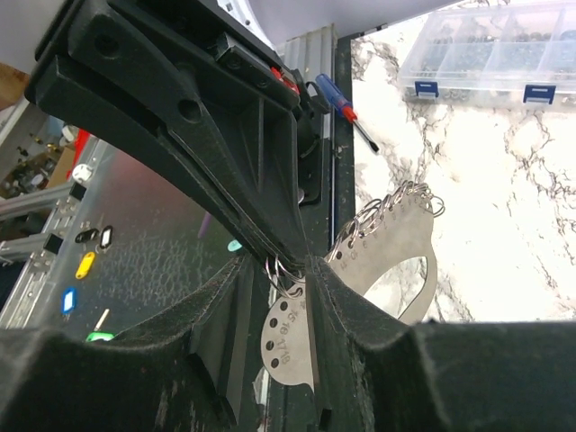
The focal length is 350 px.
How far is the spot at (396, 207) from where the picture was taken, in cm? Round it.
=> ~20 cm
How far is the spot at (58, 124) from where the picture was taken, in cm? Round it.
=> ~212 cm
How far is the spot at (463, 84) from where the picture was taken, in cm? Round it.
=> ~41 cm
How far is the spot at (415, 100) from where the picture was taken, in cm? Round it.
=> ~47 cm
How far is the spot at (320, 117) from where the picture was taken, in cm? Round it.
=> ~52 cm
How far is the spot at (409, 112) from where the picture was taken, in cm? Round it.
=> ~47 cm
